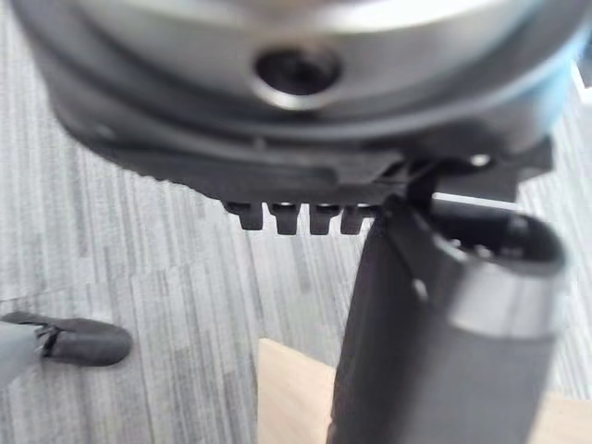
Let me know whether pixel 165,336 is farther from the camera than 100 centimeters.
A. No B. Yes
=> A.
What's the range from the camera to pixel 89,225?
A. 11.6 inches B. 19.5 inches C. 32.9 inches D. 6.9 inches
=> B.
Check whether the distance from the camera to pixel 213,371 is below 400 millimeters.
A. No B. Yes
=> A.
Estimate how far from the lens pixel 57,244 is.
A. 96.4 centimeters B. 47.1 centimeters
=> B.
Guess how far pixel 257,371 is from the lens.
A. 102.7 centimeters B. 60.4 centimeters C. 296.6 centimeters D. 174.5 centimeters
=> B.
